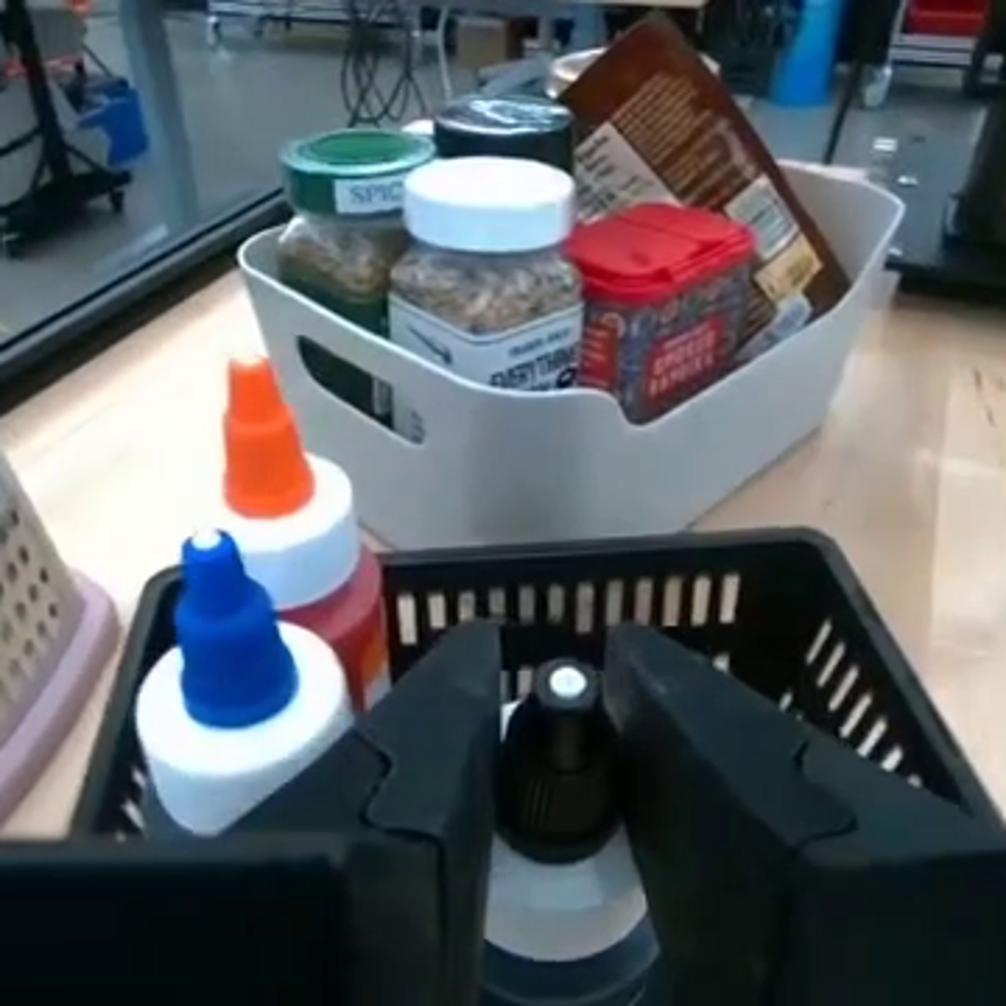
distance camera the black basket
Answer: 21.2 cm
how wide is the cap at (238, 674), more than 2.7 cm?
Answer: No
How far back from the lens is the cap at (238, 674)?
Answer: 11.4 cm
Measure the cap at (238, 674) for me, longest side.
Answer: 2.5 cm
